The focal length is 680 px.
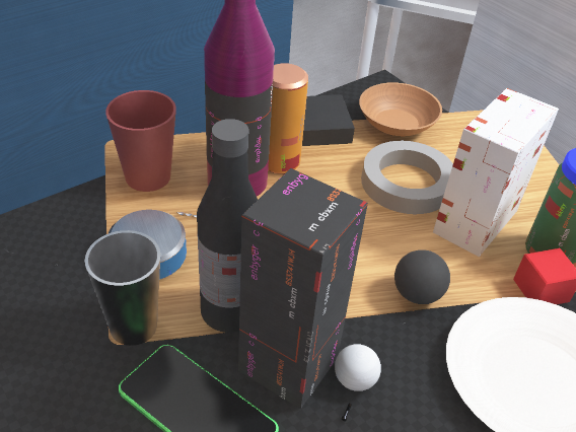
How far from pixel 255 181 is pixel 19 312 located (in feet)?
1.006

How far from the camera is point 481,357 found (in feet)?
2.229

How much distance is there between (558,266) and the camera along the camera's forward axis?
2.377 feet

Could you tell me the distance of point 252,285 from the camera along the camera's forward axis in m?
0.557

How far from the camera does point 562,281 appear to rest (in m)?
0.712

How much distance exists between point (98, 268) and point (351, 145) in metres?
0.418

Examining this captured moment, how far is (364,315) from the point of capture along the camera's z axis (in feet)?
2.341

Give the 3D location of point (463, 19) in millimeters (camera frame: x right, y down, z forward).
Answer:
(393, -440, 1556)

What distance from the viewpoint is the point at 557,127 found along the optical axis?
3.633 feet

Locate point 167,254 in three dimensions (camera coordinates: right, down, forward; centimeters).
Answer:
(-12.7, 4.0, 71.2)

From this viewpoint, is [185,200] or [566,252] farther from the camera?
[185,200]

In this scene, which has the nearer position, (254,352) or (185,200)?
(254,352)

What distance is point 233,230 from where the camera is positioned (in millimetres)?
589

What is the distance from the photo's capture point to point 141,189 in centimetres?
82.8

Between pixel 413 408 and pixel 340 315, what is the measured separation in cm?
11.8

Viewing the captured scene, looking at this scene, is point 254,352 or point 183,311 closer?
point 254,352

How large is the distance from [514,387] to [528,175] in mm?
256
